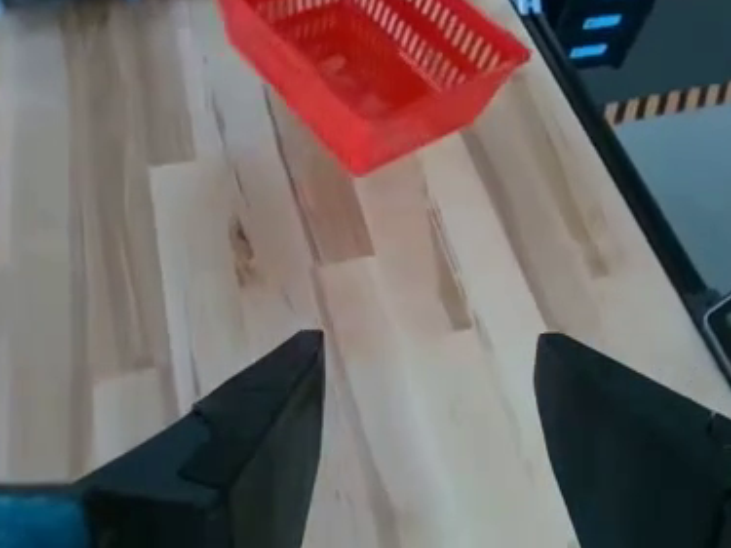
sideways + vertical offset from gripper axis to the red basket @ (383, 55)
Round it.
1 cm left, 3 cm up
For this image, determine the depth of the red basket. Round it.
48 cm
